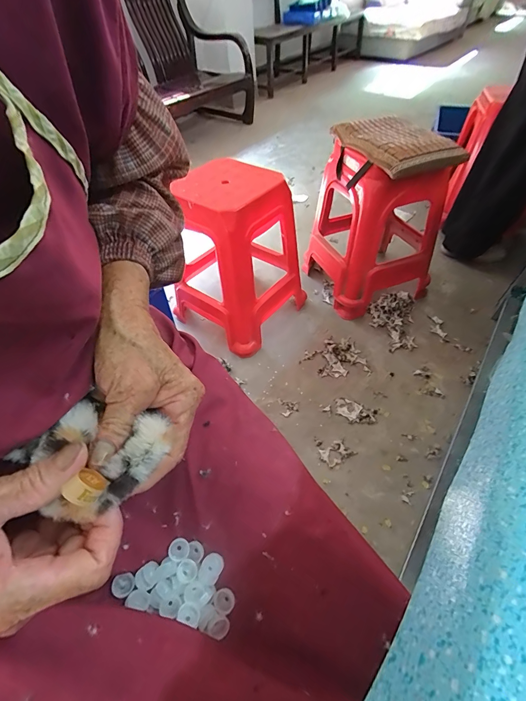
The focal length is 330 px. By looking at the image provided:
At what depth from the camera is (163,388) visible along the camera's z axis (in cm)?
22.5

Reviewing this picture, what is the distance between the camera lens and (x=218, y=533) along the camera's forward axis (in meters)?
0.275

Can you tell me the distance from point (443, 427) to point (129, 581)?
944mm

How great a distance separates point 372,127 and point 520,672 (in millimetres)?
1252

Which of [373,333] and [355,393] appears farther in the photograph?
[373,333]

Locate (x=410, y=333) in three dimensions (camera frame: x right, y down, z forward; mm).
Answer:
(534, -61, 1207)

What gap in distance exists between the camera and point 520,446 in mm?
148

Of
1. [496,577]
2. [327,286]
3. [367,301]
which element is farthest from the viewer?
[327,286]

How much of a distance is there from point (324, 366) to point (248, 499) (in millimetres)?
885

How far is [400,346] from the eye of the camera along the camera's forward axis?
1174 millimetres

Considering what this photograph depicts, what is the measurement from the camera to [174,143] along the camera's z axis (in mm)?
297

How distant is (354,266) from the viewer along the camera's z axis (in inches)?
47.74

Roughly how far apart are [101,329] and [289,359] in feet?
3.150

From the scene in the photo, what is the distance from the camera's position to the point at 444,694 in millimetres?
102

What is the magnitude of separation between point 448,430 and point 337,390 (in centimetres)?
33.0

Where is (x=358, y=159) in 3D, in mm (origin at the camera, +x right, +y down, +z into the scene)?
(289, -582, 1016)

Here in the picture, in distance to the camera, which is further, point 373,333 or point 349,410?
point 373,333

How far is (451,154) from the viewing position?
3.165 feet

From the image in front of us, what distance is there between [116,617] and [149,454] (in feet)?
0.428

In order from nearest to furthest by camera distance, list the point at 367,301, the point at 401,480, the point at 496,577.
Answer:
the point at 496,577, the point at 401,480, the point at 367,301

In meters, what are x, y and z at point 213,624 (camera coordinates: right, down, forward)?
(-0.038, 0.210, 0.255)

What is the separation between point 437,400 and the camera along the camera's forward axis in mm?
1040

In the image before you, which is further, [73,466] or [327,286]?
[327,286]
